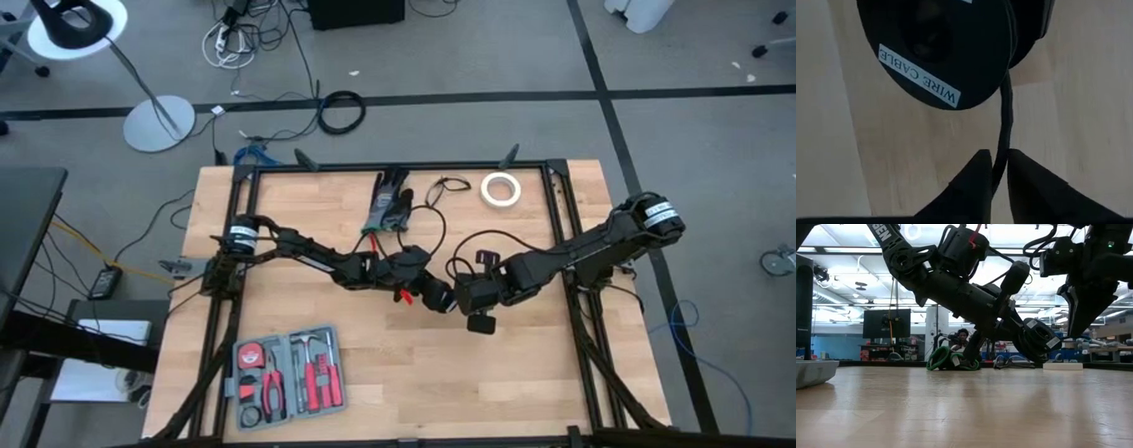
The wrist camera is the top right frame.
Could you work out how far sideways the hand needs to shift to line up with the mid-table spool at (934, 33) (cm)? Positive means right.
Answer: -2.4
